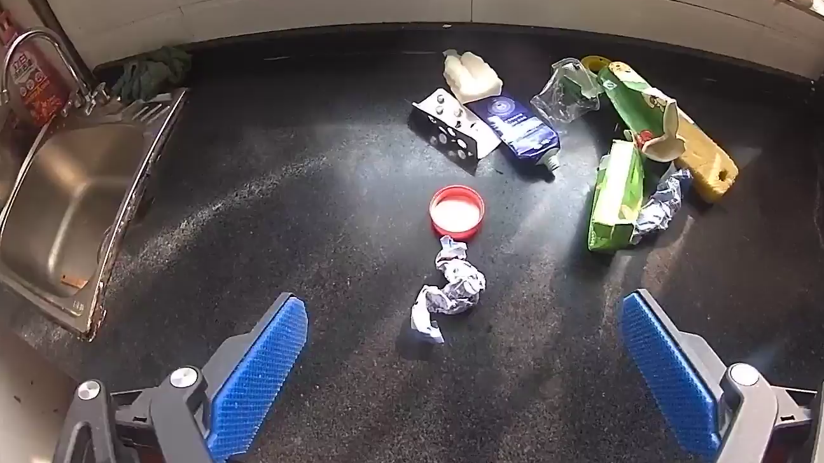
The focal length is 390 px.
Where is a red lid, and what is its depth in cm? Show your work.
Location: (456, 213)
Opposite edges: (429, 205), (483, 218)
Span in pixels = √((483 - 429)² + (218 - 205)²) = 56 px
True span ≈ 5.4 cm
Depth = focal length × true span / span in pixels = 390 × 5.4 / 56 = 37.6 cm
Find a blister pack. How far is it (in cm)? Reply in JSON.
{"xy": [455, 130], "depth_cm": 40.7}
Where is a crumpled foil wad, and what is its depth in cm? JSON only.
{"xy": [448, 296], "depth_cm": 31.4}
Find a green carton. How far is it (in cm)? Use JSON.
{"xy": [615, 205], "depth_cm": 32.4}
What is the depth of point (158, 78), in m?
0.463
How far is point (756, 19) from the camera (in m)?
0.416
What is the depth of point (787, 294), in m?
0.319
